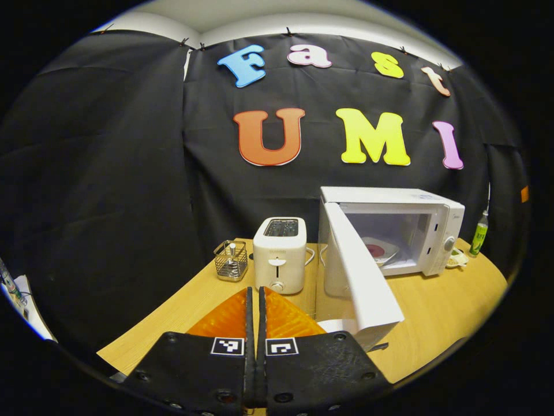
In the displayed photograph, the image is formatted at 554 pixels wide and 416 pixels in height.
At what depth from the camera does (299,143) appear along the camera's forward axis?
0.75 m

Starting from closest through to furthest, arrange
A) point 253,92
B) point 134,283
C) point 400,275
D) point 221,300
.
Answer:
point 221,300 < point 400,275 < point 134,283 < point 253,92

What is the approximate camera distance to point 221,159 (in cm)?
76.9

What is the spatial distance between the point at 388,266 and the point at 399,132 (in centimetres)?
70.9

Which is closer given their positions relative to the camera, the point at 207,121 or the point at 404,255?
the point at 404,255

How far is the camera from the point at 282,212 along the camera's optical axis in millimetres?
800

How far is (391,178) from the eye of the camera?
72.9 cm

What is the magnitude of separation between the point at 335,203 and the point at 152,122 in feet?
2.50

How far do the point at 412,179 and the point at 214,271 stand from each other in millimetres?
955

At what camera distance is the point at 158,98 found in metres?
0.54

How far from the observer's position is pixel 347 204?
39.3 centimetres

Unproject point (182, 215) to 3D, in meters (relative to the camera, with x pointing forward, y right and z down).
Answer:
(0.734, -0.417, 0.038)

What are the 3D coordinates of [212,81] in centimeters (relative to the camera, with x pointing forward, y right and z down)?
(69.0, -30.9, -74.5)

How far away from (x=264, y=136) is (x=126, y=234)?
0.73m

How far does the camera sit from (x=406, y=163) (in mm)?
702

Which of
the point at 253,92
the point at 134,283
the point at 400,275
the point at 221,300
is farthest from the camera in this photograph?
the point at 253,92

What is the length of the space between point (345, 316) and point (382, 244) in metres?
0.53

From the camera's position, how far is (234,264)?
1.575 feet

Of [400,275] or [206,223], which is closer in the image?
[400,275]

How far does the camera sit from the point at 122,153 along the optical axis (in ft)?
1.56

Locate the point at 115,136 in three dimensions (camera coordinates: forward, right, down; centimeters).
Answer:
(43.3, -58.7, -31.0)

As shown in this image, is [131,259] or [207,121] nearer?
[131,259]

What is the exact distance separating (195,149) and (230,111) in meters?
0.26
